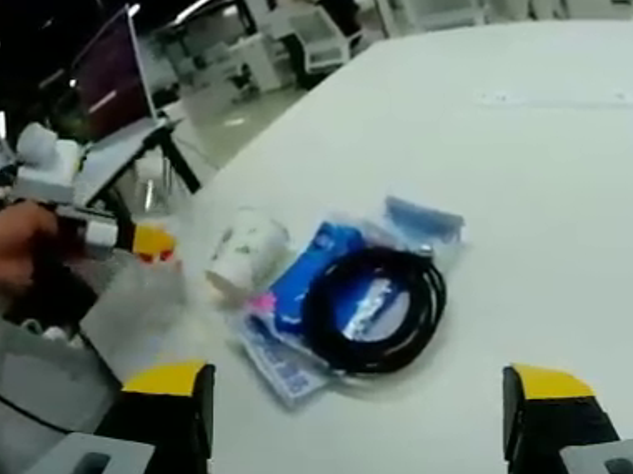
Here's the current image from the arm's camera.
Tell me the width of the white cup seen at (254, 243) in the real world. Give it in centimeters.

Somewhere near 6.0 centimetres.

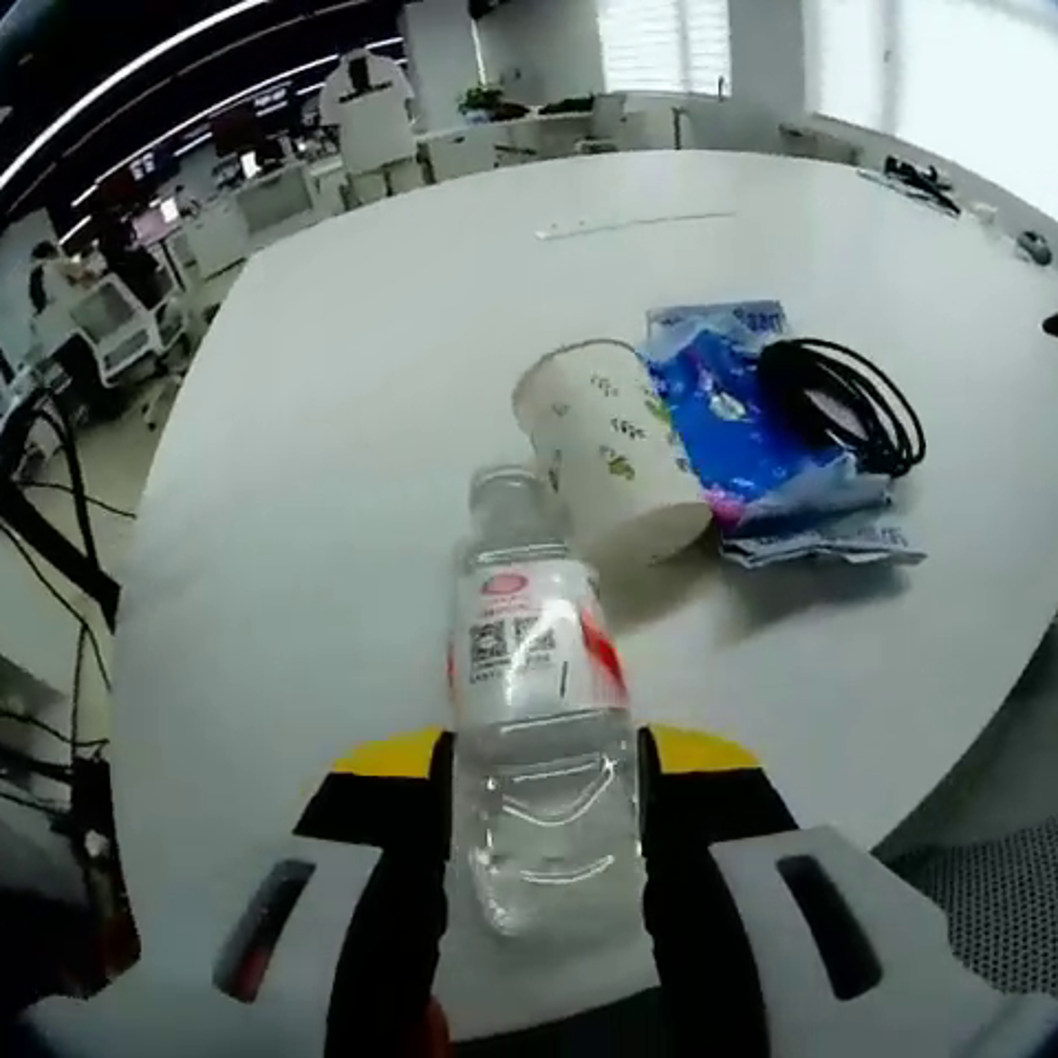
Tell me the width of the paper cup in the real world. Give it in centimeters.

Somewhere near 5.2 centimetres.

